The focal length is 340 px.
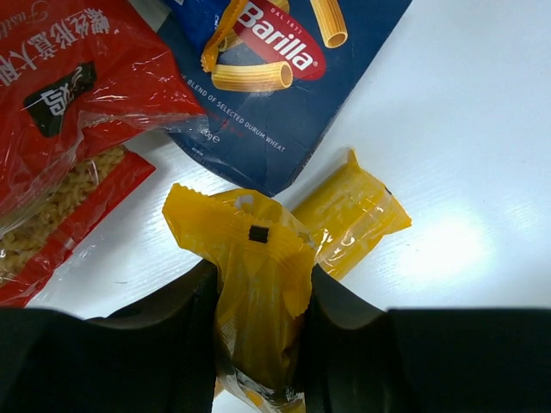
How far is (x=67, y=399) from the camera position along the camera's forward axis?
2.9 cm

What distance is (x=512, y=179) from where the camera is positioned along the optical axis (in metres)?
0.353

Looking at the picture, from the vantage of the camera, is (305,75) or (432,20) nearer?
(305,75)

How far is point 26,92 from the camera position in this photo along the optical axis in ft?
0.543

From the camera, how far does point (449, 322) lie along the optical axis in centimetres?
3.5

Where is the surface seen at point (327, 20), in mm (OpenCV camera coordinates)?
(38, -140, 248)

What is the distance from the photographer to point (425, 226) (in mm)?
346

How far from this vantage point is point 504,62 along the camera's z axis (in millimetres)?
344

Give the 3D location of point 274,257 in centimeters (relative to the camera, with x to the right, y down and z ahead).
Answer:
(0.0, 1.5, 10.7)

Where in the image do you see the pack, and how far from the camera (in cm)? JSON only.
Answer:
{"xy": [259, 301], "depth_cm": 8.4}

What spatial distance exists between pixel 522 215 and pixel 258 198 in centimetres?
35.2

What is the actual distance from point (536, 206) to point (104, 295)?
1.479 feet

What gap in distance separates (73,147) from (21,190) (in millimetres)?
38

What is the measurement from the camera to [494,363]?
0.106 feet

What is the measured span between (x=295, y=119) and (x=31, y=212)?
18.8cm

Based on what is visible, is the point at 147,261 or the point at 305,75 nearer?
the point at 305,75

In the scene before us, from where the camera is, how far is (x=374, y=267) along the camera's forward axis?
1.124ft
